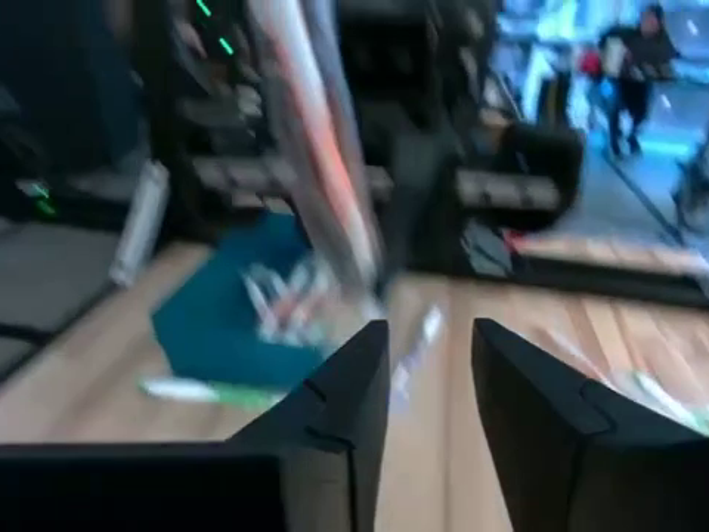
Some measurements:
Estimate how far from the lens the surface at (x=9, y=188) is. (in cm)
68.4 cm
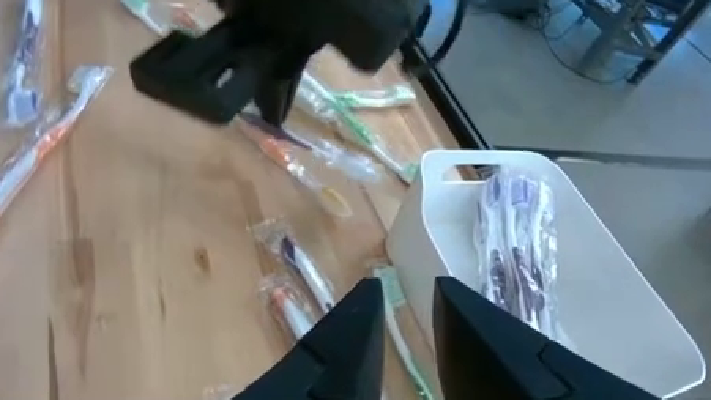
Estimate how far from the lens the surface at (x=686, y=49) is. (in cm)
434.0 cm
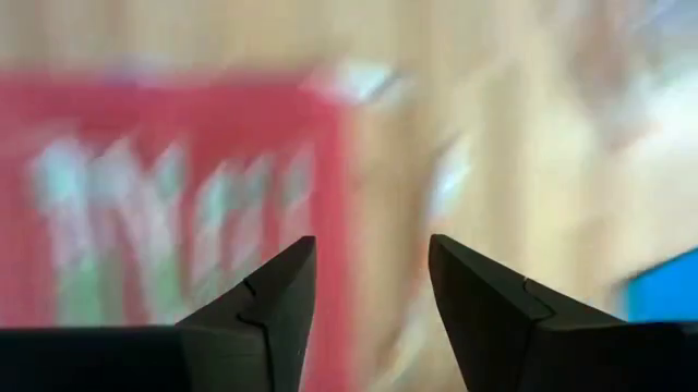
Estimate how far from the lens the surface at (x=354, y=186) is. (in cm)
25.4 cm
